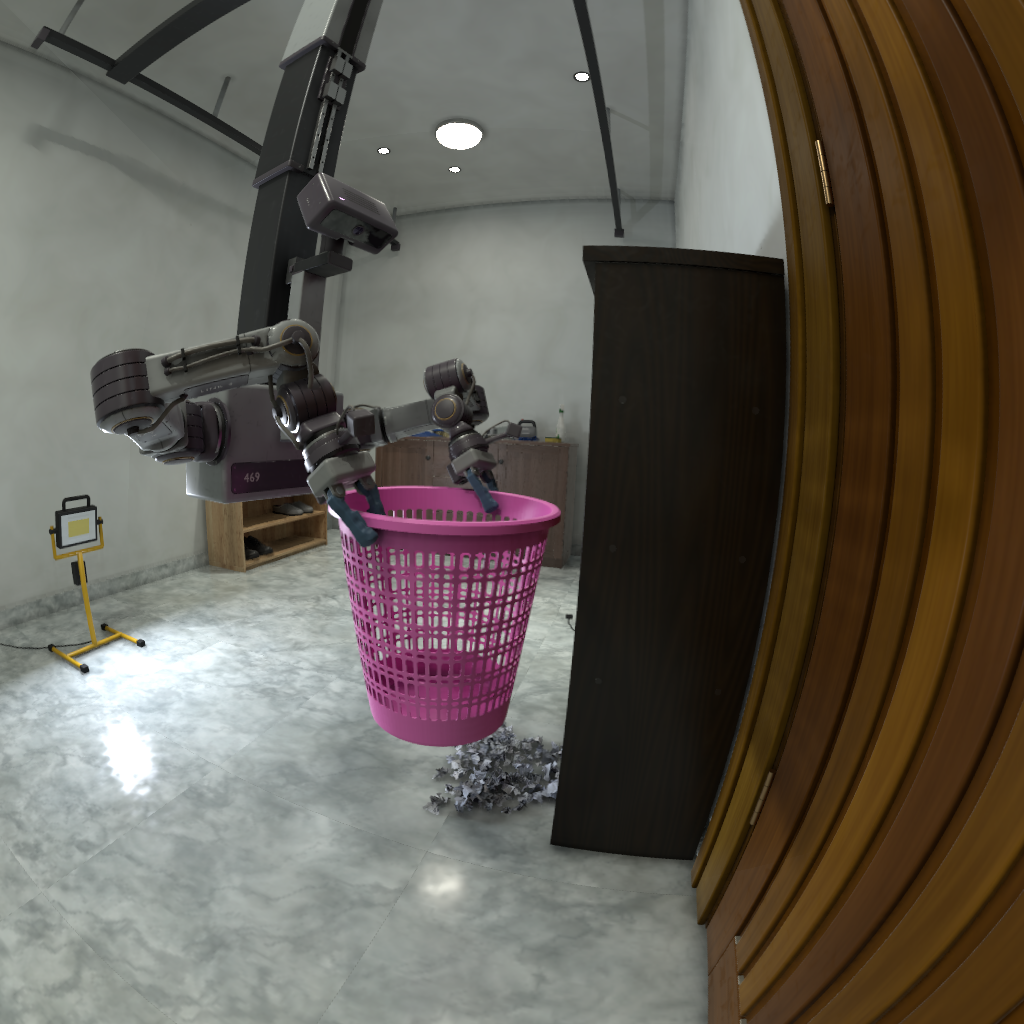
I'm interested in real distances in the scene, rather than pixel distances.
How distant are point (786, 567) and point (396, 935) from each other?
88.5cm

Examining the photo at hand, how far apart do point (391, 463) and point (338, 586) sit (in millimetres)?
1125

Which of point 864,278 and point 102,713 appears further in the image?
point 102,713

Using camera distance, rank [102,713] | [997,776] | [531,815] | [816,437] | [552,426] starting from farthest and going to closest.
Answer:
[552,426]
[102,713]
[531,815]
[816,437]
[997,776]

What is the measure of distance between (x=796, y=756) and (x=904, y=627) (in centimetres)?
27.1

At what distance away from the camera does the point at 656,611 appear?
758mm

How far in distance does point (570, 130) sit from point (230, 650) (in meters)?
3.226

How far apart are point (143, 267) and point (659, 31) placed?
9.286 feet

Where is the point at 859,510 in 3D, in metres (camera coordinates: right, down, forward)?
(0.373, -0.002, 0.433)

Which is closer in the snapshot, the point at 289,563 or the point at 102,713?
the point at 102,713

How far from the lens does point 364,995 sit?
470 mm

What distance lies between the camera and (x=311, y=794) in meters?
0.959

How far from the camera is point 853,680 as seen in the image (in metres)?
0.406

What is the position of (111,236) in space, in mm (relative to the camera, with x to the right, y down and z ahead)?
(-2071, -1424, 1632)

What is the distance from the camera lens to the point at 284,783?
3.210 ft

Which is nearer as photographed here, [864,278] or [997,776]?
[997,776]

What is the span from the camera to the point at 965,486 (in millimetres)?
244

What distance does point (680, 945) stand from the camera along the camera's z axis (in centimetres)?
58.4

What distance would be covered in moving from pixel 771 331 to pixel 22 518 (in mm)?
2779

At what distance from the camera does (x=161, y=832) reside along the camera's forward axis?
0.704 metres

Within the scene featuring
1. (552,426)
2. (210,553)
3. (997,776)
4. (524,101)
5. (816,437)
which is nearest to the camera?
(997,776)

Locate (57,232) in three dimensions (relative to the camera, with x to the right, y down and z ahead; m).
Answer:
(-2.159, -1.327, 1.315)

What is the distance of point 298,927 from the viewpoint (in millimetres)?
582
